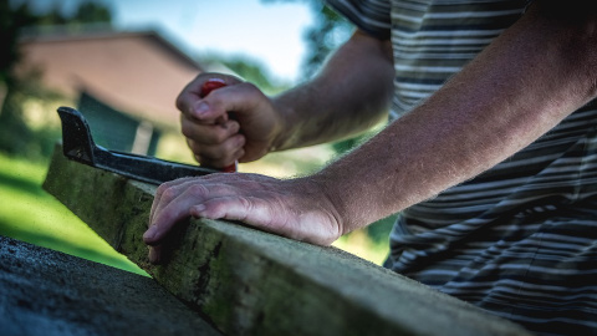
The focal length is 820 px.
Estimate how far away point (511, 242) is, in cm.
76.0
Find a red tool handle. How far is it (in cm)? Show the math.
Pixel: (205, 92)
Opposite edges: (210, 79), (231, 172)
Span in the image = sqrt((231 - 210)**2 + (172 - 79)**2) = 95 px
Physical span ~ 10.0 cm
Depth = focal length * physical span / span in the image = 820 * 10.0 / 95 = 86.3 cm
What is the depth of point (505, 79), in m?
0.63
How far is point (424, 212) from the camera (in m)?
0.83
